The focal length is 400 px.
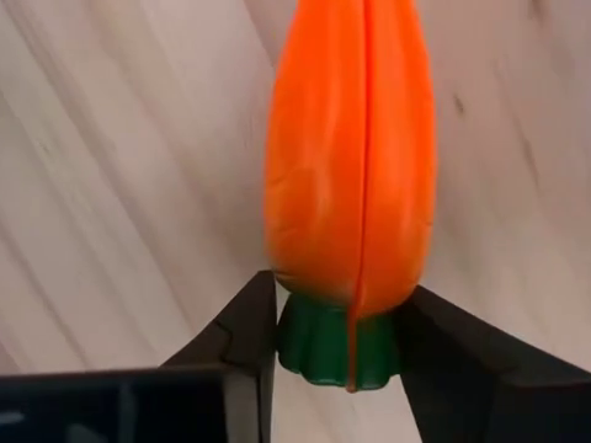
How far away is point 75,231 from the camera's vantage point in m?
0.119

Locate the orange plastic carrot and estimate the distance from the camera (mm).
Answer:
(351, 185), 72 mm

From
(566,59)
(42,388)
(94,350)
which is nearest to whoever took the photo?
(42,388)

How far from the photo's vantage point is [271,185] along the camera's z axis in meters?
0.080

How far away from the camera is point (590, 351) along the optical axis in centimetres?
12.2

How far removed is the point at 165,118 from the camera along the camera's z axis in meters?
0.111

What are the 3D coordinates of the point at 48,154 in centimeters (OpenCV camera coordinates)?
(-7.1, -1.9, 11.4)

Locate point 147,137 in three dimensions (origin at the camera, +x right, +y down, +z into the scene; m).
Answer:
(-0.041, -0.024, 0.112)

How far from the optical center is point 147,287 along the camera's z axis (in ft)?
0.401

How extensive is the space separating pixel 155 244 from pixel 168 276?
0.010 meters

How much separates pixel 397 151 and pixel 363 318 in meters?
0.033

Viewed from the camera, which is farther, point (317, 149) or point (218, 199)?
point (218, 199)

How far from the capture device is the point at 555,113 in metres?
0.107

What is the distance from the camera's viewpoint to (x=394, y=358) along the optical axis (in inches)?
3.54

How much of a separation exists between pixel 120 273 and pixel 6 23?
0.244ft

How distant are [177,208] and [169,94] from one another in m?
0.032

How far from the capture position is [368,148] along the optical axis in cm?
7.1

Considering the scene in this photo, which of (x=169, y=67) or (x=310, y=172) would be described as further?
(x=169, y=67)
